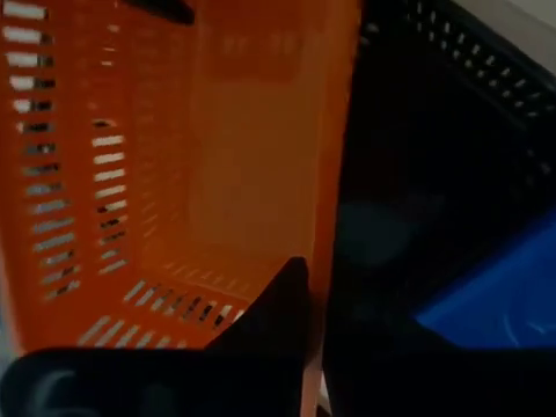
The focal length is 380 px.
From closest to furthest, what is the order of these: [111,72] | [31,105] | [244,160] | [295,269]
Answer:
1. [295,269]
2. [31,105]
3. [111,72]
4. [244,160]

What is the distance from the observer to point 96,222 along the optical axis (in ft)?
0.638

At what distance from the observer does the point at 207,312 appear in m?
0.198

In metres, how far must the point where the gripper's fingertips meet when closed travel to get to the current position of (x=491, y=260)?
0.078

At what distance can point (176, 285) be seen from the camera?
0.702 feet

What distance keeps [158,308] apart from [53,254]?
5.8cm

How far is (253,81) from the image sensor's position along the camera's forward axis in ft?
0.700

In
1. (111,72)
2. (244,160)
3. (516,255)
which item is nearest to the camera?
(516,255)

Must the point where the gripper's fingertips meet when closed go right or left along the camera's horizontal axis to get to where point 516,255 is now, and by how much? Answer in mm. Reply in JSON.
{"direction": "right", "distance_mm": 78}

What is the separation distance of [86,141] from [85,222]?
4.0 cm

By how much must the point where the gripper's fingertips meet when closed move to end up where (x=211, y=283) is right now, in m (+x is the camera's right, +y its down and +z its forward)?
(-0.049, 0.023, 0.106)

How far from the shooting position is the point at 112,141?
0.198 metres

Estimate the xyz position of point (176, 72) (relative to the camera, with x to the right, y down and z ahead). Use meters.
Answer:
(-0.061, -0.081, 0.224)

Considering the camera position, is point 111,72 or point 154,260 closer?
point 111,72

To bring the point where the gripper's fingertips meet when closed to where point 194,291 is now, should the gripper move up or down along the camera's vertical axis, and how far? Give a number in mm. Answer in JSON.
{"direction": "down", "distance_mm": 27}

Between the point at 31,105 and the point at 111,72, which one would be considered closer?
the point at 31,105

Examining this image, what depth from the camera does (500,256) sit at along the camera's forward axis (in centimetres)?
14.0

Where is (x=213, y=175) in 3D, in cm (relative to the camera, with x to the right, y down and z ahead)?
(-4.0, -2.0, 23.3)

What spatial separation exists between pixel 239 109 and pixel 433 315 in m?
0.149

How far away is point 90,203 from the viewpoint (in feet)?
0.624

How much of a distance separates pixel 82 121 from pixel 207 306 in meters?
0.113

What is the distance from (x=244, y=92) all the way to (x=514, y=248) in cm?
15.6

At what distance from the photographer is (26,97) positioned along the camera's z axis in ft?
0.514

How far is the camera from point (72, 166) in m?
0.179

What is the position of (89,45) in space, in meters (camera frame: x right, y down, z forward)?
(-0.091, -0.078, 0.180)

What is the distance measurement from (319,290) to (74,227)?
146 mm

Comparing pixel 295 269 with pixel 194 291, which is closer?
pixel 295 269
